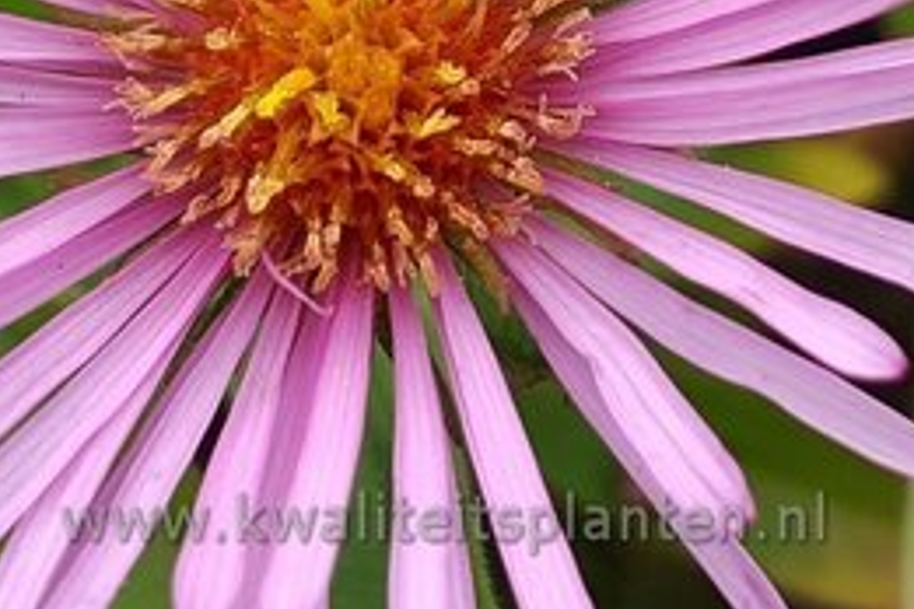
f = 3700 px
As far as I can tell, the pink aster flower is 10.5 cm from the camera.
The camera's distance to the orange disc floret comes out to 10.5 cm.
